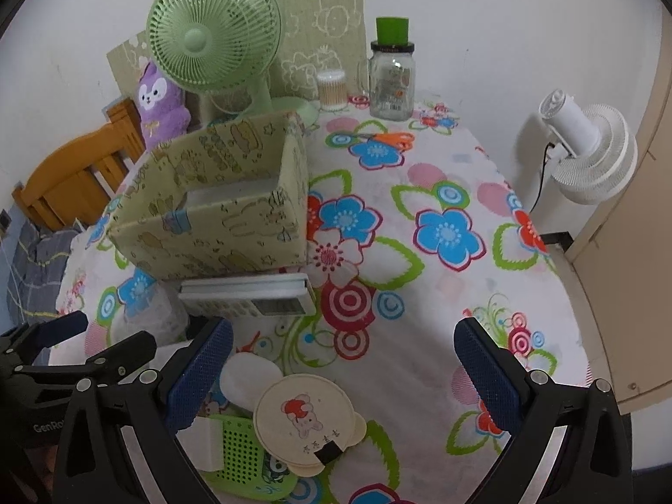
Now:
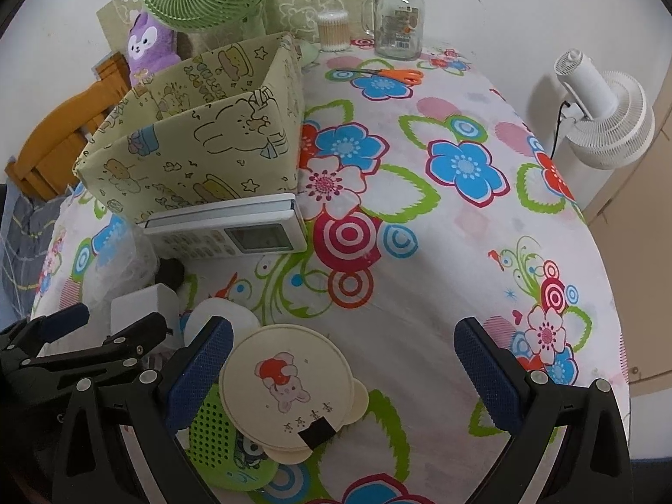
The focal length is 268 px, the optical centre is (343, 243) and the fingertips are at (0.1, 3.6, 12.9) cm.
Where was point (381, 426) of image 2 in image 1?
[376, 447]
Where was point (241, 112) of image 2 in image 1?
[262, 209]
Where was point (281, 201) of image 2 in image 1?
[297, 280]
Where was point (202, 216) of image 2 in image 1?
[232, 288]
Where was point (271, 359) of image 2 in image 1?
[293, 399]
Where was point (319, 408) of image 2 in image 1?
[329, 434]
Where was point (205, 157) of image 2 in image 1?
[230, 238]
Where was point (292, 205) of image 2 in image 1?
[306, 284]
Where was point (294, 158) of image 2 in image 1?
[303, 235]
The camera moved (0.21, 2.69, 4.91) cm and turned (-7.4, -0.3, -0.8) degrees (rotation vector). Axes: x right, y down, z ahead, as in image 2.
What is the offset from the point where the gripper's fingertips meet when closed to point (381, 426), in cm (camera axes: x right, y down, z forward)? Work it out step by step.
Same point in image 1: (376, 447)
Lens distortion: too large to triangulate
Depth by eye ≈ 12.7 cm
Right of the camera ≈ 2.2 cm
Down from the camera ≈ 10.5 cm
Offset = (right, down, depth) − fingertips = (2.2, 10.5, 12.7) − (0.1, 3.6, 12.9) = (2.1, 6.9, -0.2) cm
If I closed now, would that point be between the fingertips? no
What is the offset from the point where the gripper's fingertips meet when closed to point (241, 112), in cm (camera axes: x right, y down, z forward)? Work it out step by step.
Same point in image 1: (262, 209)
Lens distortion: too large to triangulate
Depth by eye ≈ 13.6 cm
Right of the camera ≈ -6.0 cm
Down from the camera ≈ -7.7 cm
Offset = (right, down, depth) − fingertips = (-6.0, -7.7, 13.6) − (0.1, 3.6, 12.9) = (-6.1, -11.3, 0.7) cm
If I closed now, would that point be between the fingertips? no
